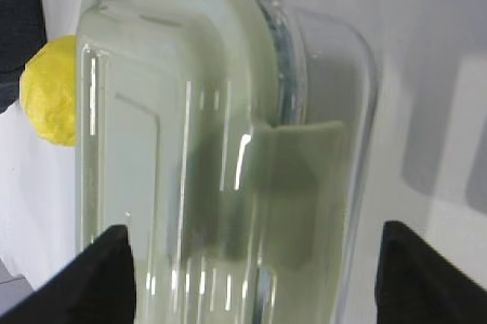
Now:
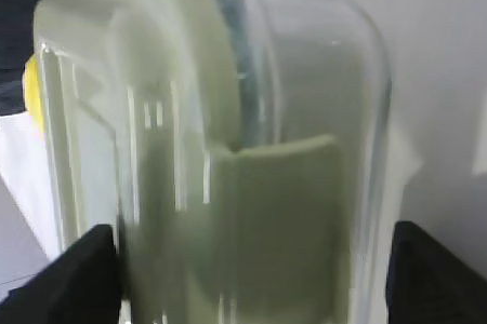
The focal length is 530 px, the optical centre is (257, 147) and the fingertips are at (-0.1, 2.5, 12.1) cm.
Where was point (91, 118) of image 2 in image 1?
[133, 108]
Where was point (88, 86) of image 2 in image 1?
[133, 81]
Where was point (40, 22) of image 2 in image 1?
[88, 27]
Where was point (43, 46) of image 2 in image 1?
[85, 47]
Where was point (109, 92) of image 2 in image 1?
[160, 84]
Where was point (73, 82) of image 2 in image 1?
[113, 78]
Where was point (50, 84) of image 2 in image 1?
[87, 81]
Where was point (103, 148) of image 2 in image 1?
[144, 133]
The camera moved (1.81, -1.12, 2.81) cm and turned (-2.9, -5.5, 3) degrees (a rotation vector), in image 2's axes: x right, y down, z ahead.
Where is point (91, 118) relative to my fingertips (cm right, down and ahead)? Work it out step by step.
Same point in image 1: (133, 108)
Lens distortion: small
Without the rotation = (133, 108) rotated by (2.9, 5.5, -3) degrees = (183, 87)
Shift in x = 183 - 91 = 92 px
Pixels from centre = 183 - 257 = -74 px
Depth = (focal length × move right - pixels from centre × move ahead) / shift = (530 × 1.81 - (-74) × 2.81) / 92 = (959.3 - (-207.94)) / 92 = 1167.24 / 92 = 12.7 cm
Right of the camera = (x - centre x) × depth / focal length = (91 - 257) × 12.7 / 530 = -4.0 cm
Down from the camera = (y - centre y) × depth / focal length = (118 - 147) × 12.7 / 530 = -0.7 cm
Offset = (right, down, depth) - fingertips = (-4.0, -0.7, 12.7) - (-0.1, 2.5, 12.1) = (-3.9, -3.2, 0.6) cm
Between the fingers? no
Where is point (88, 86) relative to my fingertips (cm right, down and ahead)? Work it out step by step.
Same point in image 1: (133, 81)
Lens distortion: small
Without the rotation = (133, 81) rotated by (2.9, 5.5, -3) degrees = (181, 60)
Shift in x = 181 - 88 = 93 px
Pixels from centre = 181 - 257 = -76 px
Depth = (focal length × move right - pixels from centre × move ahead) / shift = (530 × 1.81 - (-76) × 2.81) / 93 = (959.3 - (-213.56)) / 93 = 1172.86 / 93 = 12.6 cm
Right of the camera = (x - centre x) × depth / focal length = (88 - 257) × 12.6 / 530 = -4.0 cm
Down from the camera = (y - centre y) × depth / focal length = (86 - 147) × 12.6 / 530 = -1.5 cm
Offset = (right, down, depth) - fingertips = (-4.0, -1.5, 12.6) - (-0.1, 2.5, 12.1) = (-3.9, -4.0, 0.5) cm
Between the fingers? no
